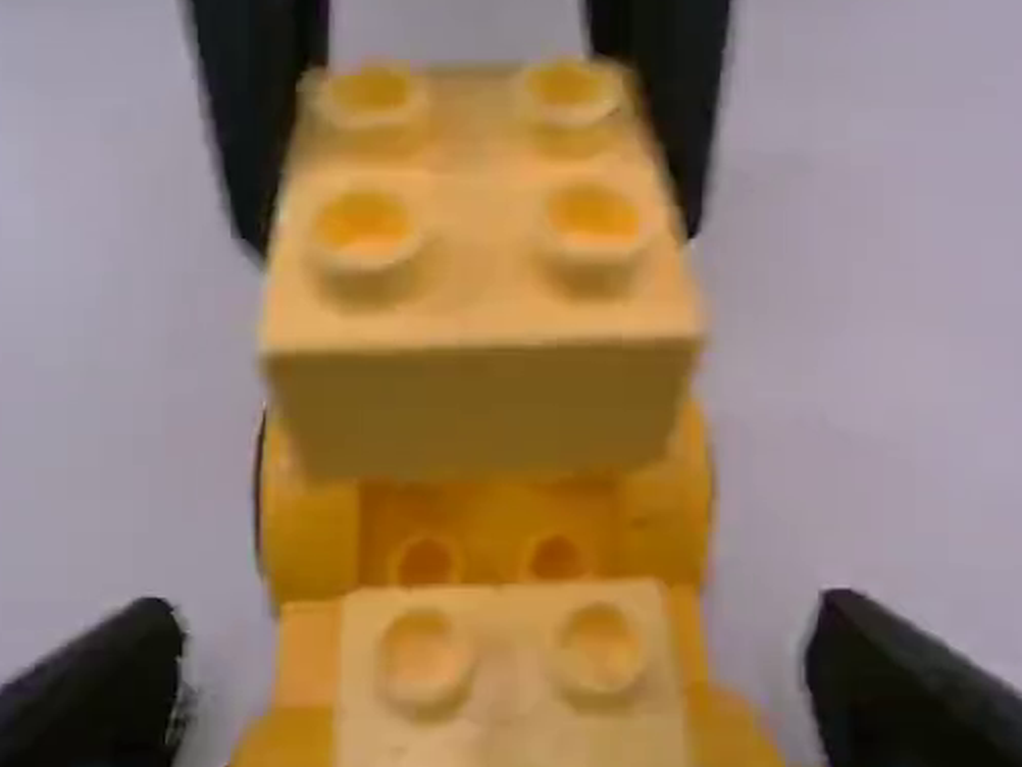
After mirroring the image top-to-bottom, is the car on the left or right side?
left
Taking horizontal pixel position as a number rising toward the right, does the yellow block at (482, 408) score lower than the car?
no
